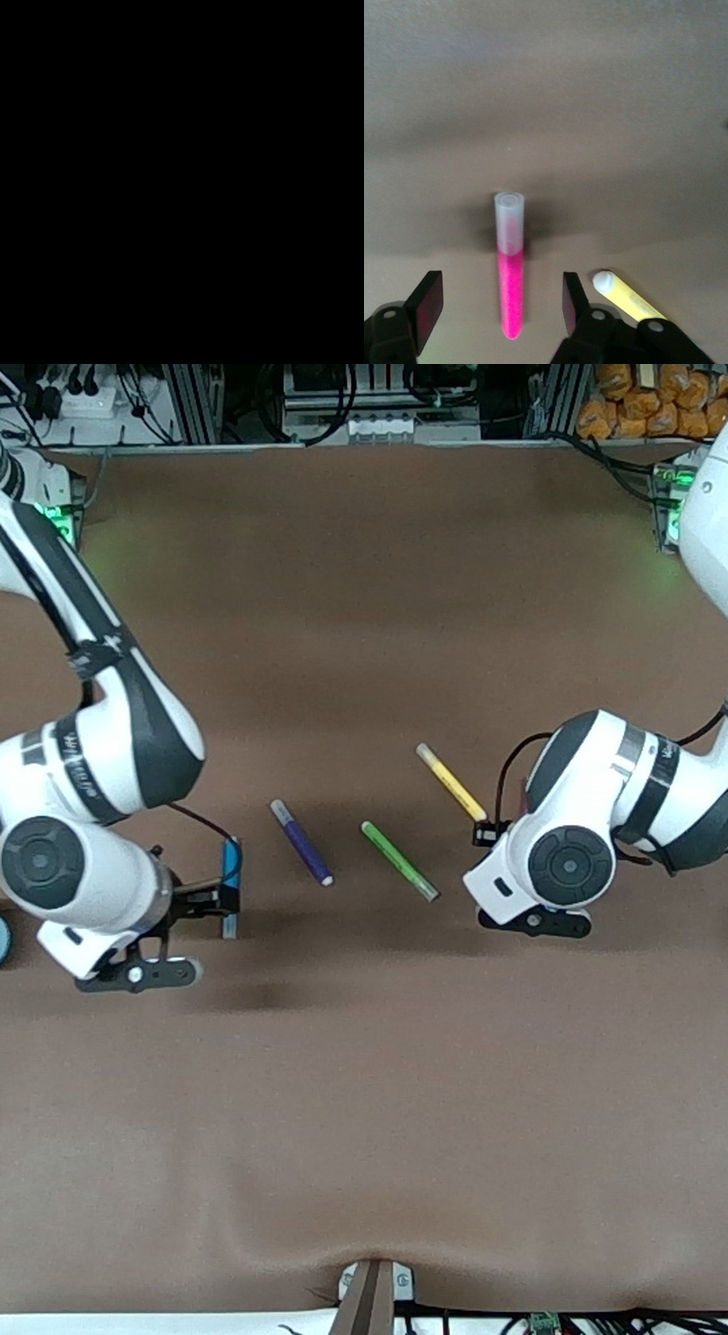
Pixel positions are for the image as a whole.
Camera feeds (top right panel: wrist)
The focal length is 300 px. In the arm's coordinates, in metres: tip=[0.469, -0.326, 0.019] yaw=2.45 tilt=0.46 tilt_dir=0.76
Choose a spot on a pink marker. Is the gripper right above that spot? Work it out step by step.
Pink marker: at (510, 292)
Going straight down, the gripper lands at: (504, 269)
Gap right in the image ≈ 0.003 m
Gap up in the image ≈ -0.022 m
Image right, in the arm's axes = (cos(yaw), sin(yaw)) = (cos(2.45), sin(2.45)) = (-0.770, 0.638)
Image up, in the arm's axes = (-sin(yaw), cos(yaw)) = (-0.638, -0.770)
Move = gap right × image right + gap up × image up = 0.003 × (-0.770, 0.638) + (-0.022) × (-0.638, -0.770) = (0.012, 0.019) m
Target = tip + move = (0.469, -0.326) + (0.012, 0.019) = (0.481, -0.307) m
Length of the move = √(0.012² + 0.019²) = 0.022 m
Lined up (within 0.02 m)? 0.022 ≥ 0.02, so no
